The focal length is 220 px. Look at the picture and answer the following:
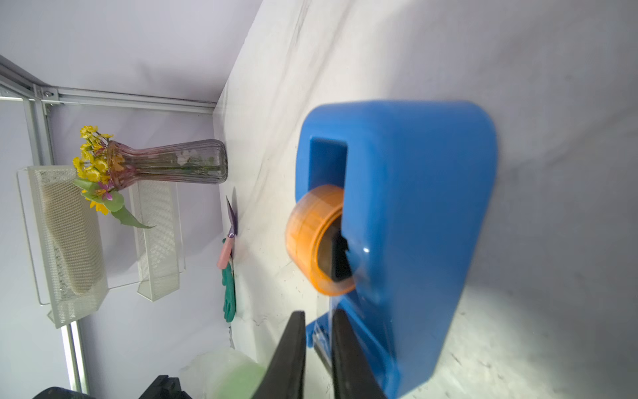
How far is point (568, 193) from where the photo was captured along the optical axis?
62mm

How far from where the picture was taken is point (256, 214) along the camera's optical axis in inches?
13.63

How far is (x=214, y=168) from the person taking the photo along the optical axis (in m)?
0.539

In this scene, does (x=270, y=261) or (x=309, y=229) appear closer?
(x=309, y=229)

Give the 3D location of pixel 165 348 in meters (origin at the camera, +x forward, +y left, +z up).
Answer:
(0.729, 0.489, -0.467)

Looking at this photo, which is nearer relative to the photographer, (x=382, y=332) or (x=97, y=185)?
(x=382, y=332)

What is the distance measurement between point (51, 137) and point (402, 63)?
2.770ft

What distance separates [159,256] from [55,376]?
1.350 ft

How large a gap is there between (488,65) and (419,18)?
0.124 feet

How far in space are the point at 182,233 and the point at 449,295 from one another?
2.600 ft

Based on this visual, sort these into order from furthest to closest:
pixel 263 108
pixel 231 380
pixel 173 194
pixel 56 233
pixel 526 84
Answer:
pixel 173 194, pixel 56 233, pixel 231 380, pixel 263 108, pixel 526 84

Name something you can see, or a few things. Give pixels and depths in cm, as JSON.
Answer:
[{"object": "orange tape roll", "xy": [311, 238], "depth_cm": 7.6}, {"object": "blue tape dispenser", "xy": [414, 206], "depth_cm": 6.1}]

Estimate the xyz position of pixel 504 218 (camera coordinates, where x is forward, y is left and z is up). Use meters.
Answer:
(0.075, -0.064, -0.007)

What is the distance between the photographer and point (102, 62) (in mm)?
438

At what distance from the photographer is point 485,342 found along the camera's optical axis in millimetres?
83

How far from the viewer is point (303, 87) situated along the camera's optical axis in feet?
0.609

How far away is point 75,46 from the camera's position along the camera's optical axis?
0.383m

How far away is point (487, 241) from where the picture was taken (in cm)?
8.0
